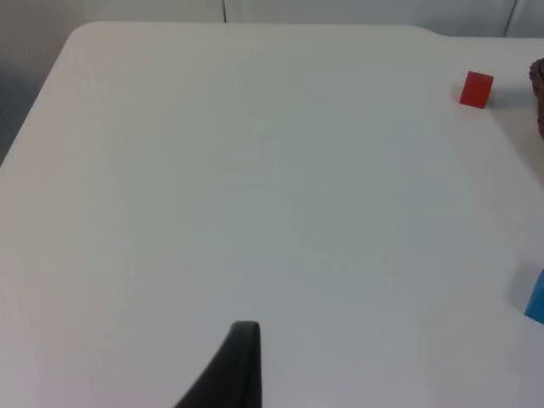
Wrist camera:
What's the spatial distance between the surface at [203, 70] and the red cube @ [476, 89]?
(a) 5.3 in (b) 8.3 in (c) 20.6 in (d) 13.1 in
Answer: (d)
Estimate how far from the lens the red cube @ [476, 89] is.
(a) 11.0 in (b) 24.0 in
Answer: (b)
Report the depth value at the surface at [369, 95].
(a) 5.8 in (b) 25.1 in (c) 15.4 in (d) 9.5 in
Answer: (b)
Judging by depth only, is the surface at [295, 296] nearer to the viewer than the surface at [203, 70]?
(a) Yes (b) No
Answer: (a)
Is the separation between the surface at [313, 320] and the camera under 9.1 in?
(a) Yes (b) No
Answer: (b)
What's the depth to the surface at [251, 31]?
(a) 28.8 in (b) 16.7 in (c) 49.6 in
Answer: (a)
